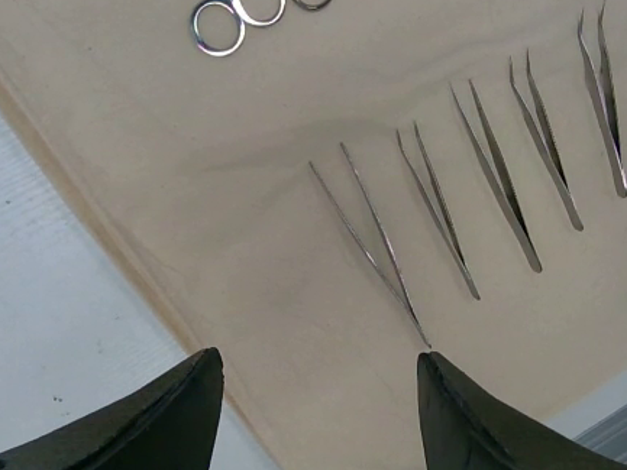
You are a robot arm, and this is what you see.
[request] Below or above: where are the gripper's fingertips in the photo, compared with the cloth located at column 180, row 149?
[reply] below
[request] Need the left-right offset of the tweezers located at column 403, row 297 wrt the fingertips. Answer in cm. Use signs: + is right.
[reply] 4.2
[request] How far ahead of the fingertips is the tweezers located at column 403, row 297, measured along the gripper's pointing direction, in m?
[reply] 0.147
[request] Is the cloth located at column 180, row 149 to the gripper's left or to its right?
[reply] left
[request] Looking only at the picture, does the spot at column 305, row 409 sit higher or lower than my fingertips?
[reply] lower
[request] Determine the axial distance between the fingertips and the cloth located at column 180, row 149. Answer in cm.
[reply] 17.4
